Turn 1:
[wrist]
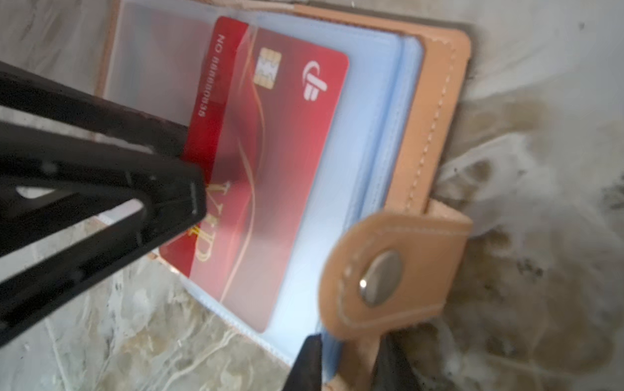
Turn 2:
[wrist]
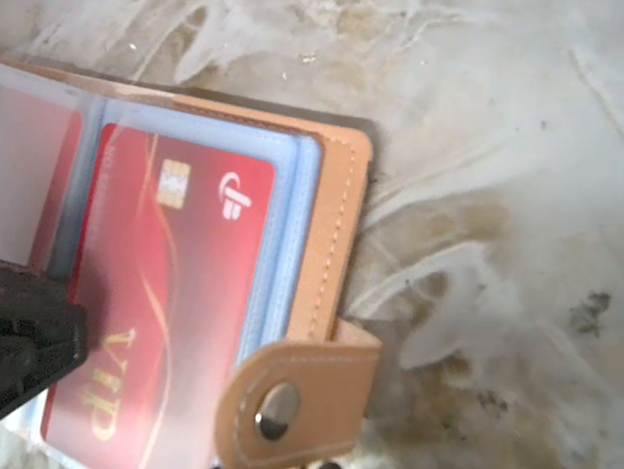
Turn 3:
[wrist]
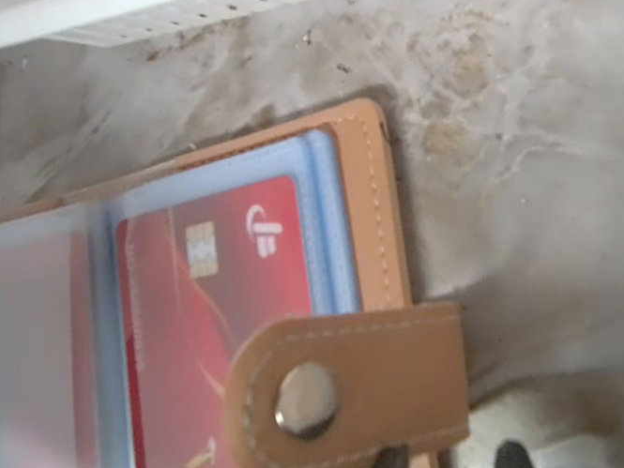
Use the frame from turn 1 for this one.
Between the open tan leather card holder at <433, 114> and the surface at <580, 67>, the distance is 3 cm.
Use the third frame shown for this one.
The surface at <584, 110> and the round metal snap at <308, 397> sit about 7 cm from each other.
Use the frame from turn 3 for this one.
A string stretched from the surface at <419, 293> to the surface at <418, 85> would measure 4 cm.
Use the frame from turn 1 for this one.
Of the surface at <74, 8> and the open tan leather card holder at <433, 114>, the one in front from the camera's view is the open tan leather card holder at <433, 114>.
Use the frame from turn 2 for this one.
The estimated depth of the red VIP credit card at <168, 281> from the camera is 13 cm.
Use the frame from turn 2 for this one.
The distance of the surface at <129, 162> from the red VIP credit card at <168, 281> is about 3 cm.
